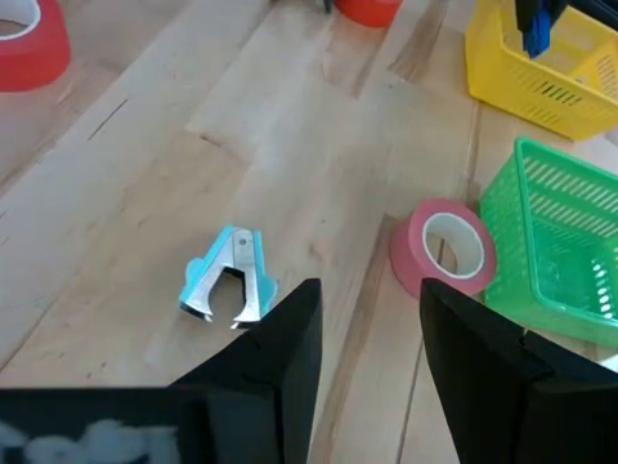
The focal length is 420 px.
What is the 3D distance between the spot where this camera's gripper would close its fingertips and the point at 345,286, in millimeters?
130

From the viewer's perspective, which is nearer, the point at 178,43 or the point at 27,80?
the point at 27,80

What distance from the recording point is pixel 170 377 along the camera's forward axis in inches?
7.58

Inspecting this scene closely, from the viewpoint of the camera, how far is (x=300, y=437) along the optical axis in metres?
0.078

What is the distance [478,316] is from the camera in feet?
0.274

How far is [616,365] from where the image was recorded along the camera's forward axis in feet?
0.900

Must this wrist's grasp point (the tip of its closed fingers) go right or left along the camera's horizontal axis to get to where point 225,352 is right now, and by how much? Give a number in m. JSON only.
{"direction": "left", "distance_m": 0.033}

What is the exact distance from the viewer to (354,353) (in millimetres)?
222

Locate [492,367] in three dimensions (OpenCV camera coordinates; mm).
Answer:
(32, 24, 72)

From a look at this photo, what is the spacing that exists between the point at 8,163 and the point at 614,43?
48.2 cm

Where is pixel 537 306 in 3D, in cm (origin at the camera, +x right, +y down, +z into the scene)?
(12.0, 3.9, 21.1)

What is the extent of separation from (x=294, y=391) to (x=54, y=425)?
3.9 cm

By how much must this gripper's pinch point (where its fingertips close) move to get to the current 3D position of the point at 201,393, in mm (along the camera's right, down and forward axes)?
(-28, -4, -71)

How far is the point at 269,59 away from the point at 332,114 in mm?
58

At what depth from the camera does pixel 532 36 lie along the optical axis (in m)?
0.337

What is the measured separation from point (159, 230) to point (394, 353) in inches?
5.55

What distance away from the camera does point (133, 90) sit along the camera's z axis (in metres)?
0.251

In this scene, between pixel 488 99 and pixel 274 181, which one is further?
pixel 488 99

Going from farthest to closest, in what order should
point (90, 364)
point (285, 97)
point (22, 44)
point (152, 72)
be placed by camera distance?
point (285, 97), point (152, 72), point (22, 44), point (90, 364)

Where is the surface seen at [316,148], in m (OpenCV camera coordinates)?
(0.005, -0.054, 0.274)

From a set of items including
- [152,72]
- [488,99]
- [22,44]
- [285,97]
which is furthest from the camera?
[488,99]

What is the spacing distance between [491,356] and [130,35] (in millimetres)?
280

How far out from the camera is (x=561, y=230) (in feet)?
1.016

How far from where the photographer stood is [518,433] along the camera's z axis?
0.212 feet

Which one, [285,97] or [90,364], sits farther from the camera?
[285,97]

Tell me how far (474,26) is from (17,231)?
0.370m

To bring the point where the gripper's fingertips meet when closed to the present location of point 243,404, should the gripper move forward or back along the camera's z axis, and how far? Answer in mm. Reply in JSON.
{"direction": "back", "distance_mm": 62}
